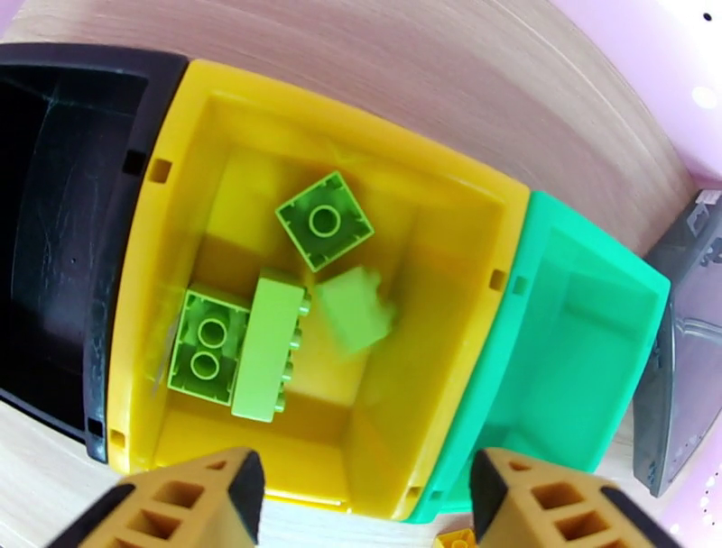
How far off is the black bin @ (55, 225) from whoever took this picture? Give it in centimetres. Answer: ~14.6 cm.
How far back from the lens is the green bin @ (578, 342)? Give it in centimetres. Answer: ~20.6 cm.
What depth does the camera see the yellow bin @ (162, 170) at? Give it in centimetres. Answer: ~9.3 cm.
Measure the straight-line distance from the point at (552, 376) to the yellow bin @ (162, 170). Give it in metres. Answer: ~0.238 m.
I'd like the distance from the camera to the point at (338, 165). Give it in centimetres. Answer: ~15.1 cm.
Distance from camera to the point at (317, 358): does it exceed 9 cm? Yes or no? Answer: Yes.
